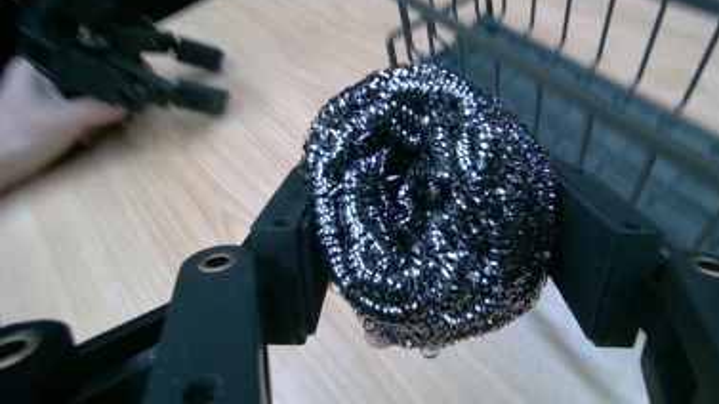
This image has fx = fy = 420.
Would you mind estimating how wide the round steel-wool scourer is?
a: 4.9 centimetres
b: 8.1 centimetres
a: 4.9 centimetres
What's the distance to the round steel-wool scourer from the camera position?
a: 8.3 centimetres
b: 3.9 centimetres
a: 8.3 centimetres
